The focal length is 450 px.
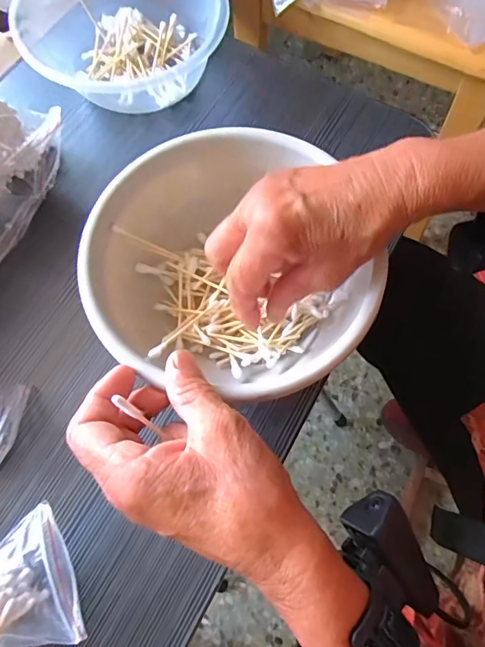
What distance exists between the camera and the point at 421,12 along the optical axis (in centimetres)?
54.0

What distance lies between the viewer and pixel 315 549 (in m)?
0.199

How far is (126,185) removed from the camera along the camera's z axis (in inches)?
12.47

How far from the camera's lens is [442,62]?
0.533 metres

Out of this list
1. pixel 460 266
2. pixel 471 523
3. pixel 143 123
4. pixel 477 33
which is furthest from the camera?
pixel 477 33

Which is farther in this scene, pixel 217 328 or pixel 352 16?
pixel 352 16

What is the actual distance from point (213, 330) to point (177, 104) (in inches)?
8.95

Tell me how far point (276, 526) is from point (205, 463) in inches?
1.68

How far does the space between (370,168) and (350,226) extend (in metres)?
0.036

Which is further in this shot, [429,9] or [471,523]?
[429,9]

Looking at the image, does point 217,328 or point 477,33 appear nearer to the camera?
point 217,328

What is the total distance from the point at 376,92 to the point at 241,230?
0.984 m

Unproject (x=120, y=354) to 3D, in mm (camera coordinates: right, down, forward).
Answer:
(-69, 19, 273)

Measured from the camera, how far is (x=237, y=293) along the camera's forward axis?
0.876 ft

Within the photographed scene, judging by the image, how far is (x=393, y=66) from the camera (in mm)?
592

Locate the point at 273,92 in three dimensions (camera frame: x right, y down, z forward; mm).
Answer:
(32, -210, 414)

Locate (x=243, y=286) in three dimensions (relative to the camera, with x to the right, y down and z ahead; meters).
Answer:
(0.003, -0.021, 0.262)

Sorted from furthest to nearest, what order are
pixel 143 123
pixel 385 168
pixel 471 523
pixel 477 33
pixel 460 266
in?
pixel 477 33, pixel 143 123, pixel 471 523, pixel 460 266, pixel 385 168

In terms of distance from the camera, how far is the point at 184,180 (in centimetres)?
33.6

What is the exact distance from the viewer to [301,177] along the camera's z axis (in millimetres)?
252

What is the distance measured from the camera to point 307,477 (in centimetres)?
76.1

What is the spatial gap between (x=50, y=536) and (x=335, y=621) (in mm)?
176

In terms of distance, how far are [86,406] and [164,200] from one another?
0.167 metres
